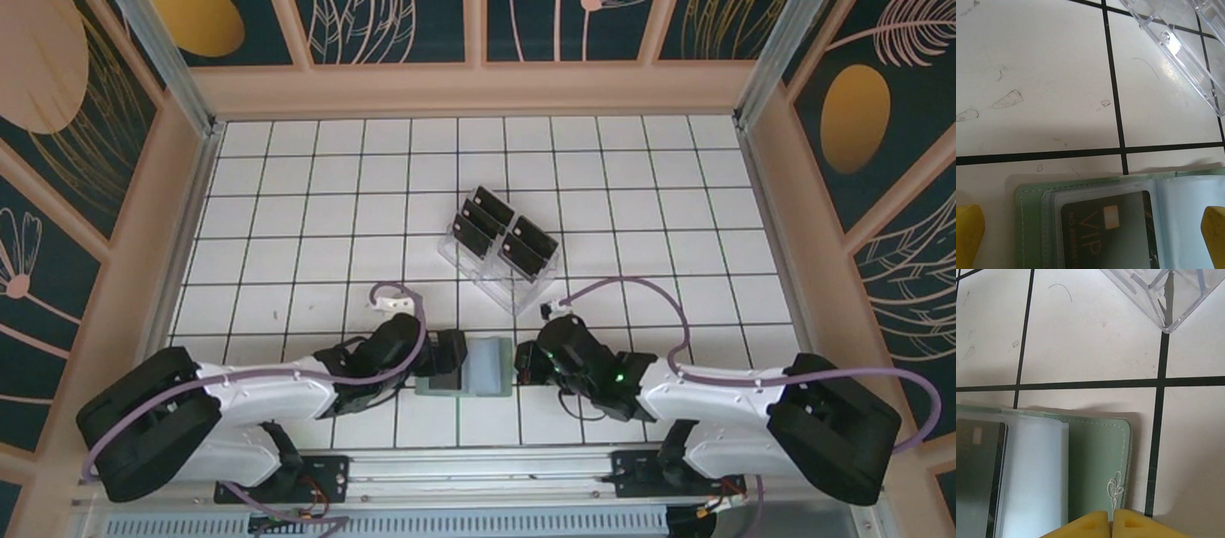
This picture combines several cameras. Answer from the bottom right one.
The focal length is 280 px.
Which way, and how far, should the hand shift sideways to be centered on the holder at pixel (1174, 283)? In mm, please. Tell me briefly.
Approximately 30 millimetres right.
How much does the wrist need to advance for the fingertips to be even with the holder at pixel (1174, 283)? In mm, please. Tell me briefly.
About 74 millimetres.
